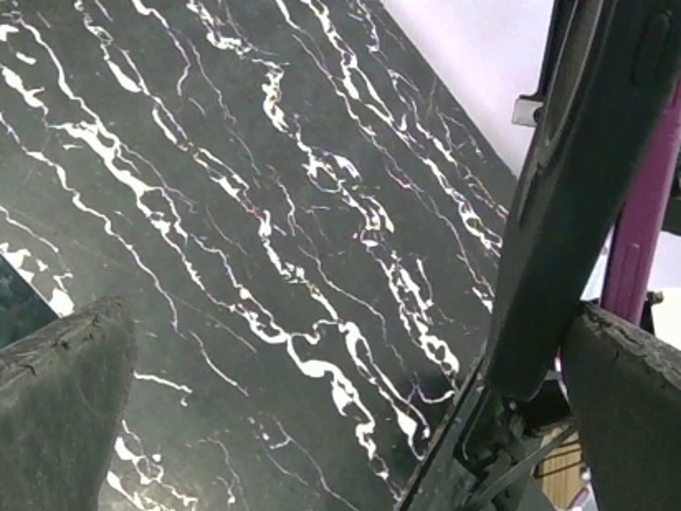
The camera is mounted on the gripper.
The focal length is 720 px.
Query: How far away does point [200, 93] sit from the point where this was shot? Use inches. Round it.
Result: The camera is separated from point [200, 93] by 21 inches.
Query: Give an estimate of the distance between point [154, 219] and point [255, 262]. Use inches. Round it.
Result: The 3D distance between point [154, 219] and point [255, 262] comes to 3 inches.
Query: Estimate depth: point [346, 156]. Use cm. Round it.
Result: The distance from the camera to point [346, 156] is 60 centimetres.
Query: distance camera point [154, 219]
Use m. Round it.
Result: Point [154, 219] has a depth from the camera of 0.45 metres.
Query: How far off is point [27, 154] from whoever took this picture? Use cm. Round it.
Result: The camera sees point [27, 154] at a depth of 41 centimetres.
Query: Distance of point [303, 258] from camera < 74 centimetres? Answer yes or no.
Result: Yes
